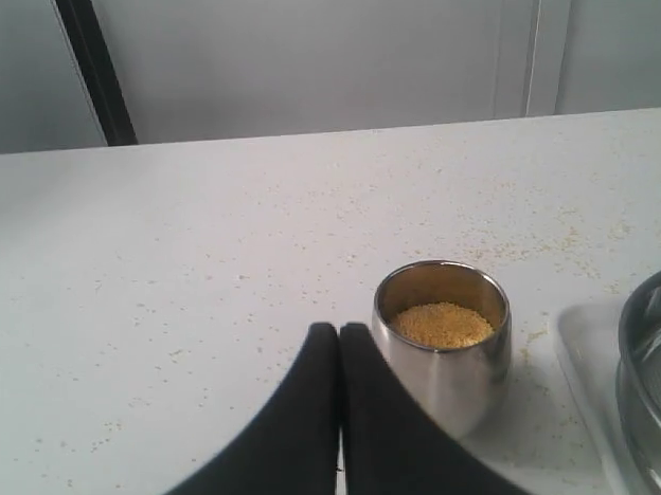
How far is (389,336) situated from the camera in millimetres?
250

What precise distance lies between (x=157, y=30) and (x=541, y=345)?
0.893m

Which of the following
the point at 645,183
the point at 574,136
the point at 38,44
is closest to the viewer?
the point at 645,183

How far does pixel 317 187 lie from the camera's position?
1.742ft

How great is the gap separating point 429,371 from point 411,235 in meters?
0.213

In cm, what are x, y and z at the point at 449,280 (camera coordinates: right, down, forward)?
(6.7, 1.9, 29.3)

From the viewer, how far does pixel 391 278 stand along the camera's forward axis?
28.2 cm

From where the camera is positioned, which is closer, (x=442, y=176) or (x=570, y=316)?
(x=570, y=316)

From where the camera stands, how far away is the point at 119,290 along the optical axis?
42.2cm

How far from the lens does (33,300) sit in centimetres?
42.1

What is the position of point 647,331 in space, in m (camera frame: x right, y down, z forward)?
(0.184, 0.049, 0.309)

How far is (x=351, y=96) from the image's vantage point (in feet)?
3.298

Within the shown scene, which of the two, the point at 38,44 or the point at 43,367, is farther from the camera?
the point at 38,44

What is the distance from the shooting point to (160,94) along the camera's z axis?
1024mm

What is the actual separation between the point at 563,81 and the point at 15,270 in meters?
0.945

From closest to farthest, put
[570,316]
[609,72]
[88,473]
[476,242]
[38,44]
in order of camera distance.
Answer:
[88,473] < [570,316] < [476,242] < [38,44] < [609,72]

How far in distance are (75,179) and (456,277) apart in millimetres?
502

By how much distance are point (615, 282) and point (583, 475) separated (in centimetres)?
16.0

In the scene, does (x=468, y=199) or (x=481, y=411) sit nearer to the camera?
(x=481, y=411)

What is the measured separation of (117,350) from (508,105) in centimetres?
89.1

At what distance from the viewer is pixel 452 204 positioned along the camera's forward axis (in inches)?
18.87

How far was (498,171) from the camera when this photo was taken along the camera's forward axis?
1.707 feet

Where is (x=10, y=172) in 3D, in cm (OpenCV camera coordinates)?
(-40.0, -9.4, 65.4)
